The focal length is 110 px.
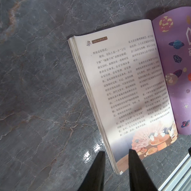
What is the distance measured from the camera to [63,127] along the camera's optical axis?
7.96 inches

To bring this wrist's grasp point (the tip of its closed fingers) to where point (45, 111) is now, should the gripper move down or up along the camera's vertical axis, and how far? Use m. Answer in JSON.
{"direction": "up", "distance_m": 0.026}

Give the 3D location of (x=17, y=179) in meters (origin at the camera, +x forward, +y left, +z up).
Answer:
(0.196, 0.118, -0.122)

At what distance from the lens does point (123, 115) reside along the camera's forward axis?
21.9cm

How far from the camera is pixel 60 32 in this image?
19.4cm

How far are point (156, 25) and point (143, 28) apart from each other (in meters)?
0.026

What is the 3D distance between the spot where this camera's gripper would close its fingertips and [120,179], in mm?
183

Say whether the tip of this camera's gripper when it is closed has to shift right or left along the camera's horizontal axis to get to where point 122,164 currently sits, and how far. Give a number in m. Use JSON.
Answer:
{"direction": "right", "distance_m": 0.038}

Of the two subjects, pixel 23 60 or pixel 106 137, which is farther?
pixel 106 137

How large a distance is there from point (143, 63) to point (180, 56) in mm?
76

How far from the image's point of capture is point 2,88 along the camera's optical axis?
0.187 meters

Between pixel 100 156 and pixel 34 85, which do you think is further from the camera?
pixel 34 85

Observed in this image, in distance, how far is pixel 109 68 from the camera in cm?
20.8

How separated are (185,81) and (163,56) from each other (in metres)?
0.070

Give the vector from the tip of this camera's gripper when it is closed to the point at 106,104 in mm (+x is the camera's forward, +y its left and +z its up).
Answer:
(119, -4, 32)

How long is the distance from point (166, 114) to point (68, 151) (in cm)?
21.5

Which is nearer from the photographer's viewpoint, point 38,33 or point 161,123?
point 38,33

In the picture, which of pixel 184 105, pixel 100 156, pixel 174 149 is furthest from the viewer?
pixel 174 149

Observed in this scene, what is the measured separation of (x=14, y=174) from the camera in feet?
0.640

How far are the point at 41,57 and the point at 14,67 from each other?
0.039 m

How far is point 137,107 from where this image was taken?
0.218 metres

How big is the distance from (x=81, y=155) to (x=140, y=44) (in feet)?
0.789

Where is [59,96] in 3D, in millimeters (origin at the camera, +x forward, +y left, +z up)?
(199, 59, -1)

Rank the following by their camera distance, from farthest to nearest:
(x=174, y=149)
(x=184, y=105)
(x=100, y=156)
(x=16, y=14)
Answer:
(x=174, y=149), (x=184, y=105), (x=16, y=14), (x=100, y=156)

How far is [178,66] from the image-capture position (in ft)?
0.641

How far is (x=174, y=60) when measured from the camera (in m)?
0.196

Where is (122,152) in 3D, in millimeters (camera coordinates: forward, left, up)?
(223, -59, -114)
